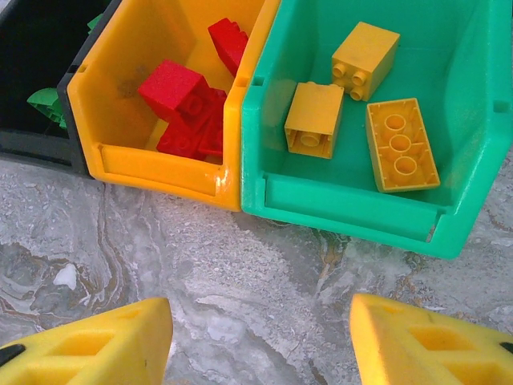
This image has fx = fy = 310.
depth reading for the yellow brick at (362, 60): 21.4 cm.
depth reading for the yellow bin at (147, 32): 24.2 cm.
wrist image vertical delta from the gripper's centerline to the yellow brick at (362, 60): 6.3 cm up.
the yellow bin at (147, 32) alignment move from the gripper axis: 8.6 cm left, then 8.2 cm up.
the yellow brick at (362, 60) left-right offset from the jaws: 7.2 cm right.
